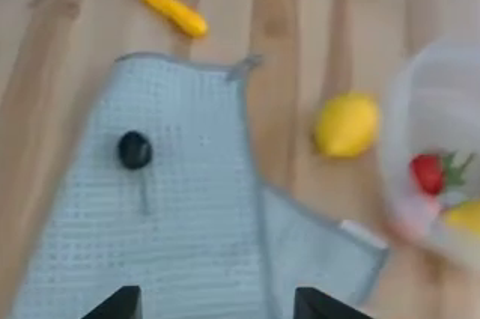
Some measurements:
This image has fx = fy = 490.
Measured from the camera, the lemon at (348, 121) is 32.8cm away.
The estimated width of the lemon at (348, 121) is 4.1cm.
